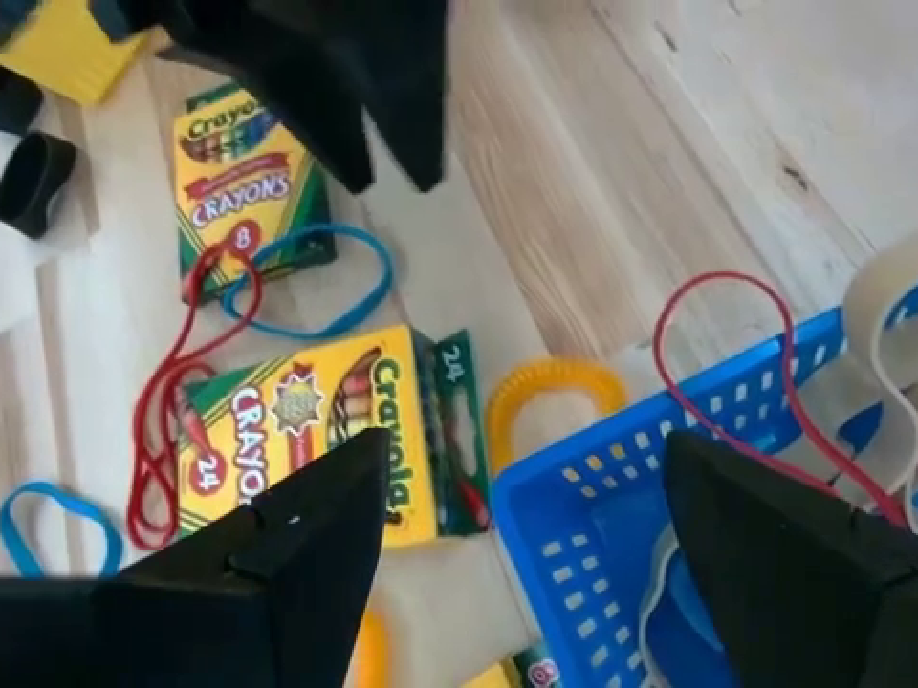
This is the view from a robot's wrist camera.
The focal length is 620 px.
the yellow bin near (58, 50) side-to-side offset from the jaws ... Left 21.8 cm
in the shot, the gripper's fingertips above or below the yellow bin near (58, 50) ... Below
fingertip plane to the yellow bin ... 24.7 cm
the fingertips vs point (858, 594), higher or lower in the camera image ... Higher
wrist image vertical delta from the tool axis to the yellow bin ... Up 8.8 cm
